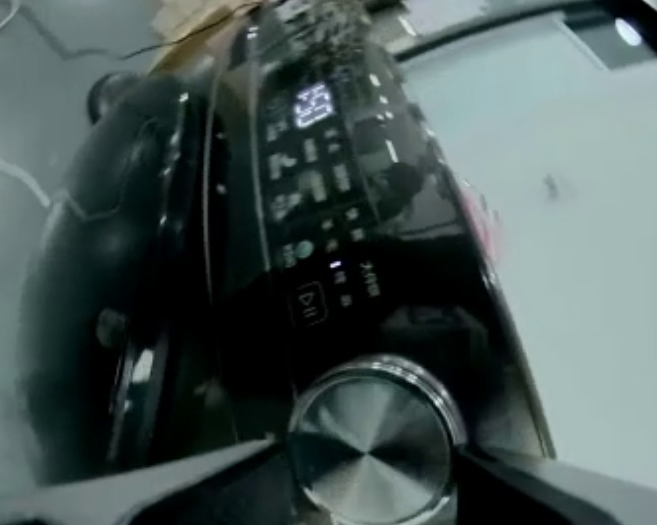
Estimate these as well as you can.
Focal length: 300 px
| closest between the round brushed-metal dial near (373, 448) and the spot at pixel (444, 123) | the round brushed-metal dial near (373, 448) |
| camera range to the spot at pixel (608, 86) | 71.0 cm |
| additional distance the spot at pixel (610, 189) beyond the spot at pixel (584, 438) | 14.6 cm |
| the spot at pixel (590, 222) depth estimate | 66.3 cm |
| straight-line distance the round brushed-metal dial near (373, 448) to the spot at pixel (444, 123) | 160.4 cm |
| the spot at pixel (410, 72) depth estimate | 161.8 cm |
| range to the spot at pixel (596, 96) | 73.2 cm |
